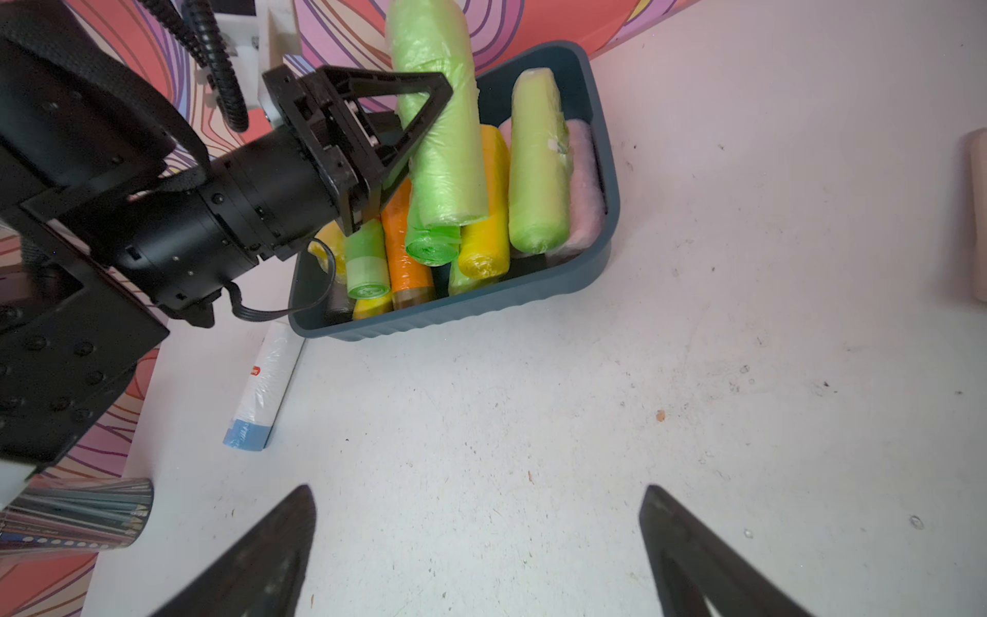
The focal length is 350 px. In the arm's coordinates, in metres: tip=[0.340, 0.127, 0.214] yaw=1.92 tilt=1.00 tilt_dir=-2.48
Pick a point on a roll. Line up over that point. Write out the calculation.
Roll: at (438, 134)
Spot straight below the gripper: (595, 498)
Gap right in the image ≈ -0.049 m
Gap up in the image ≈ 0.205 m
Image right, in the arm's axes = (cos(yaw), sin(yaw)) = (cos(1.92), sin(1.92)) = (-0.342, 0.940)
Image up, in the arm's axes = (-sin(yaw), cos(yaw)) = (-0.940, -0.342)
Move = gap right · image right + gap up · image up = -0.049 · (-0.342, 0.940) + 0.205 · (-0.940, -0.342) = (-0.176, -0.116) m
New position = tip + move = (0.340, 0.127) + (-0.176, -0.116) = (0.164, 0.011) m
Distance to move = √((-0.176)² + (-0.116)²) = 0.211 m
Already lined up (within 0.02 m)? 0.211 ≥ 0.02, so no
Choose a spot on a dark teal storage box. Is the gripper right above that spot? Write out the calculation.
Dark teal storage box: at (602, 240)
Spot straight below the gripper: (595, 498)
Gap right in the image ≈ 0.038 m
Gap up in the image ≈ 0.154 m
Image right, in the arm's axes = (cos(yaw), sin(yaw)) = (cos(1.92), sin(1.92)) = (-0.342, 0.940)
Image up, in the arm's axes = (-sin(yaw), cos(yaw)) = (-0.940, -0.342)
Move = gap right · image right + gap up · image up = 0.038 · (-0.342, 0.940) + 0.154 · (-0.940, -0.342) = (-0.158, -0.017) m
New position = tip + move = (0.340, 0.127) + (-0.158, -0.017) = (0.182, 0.110) m
Distance to move = √((-0.158)² + (-0.017)²) = 0.159 m
Lined up (within 0.02 m)? 0.159 ≥ 0.02, so no
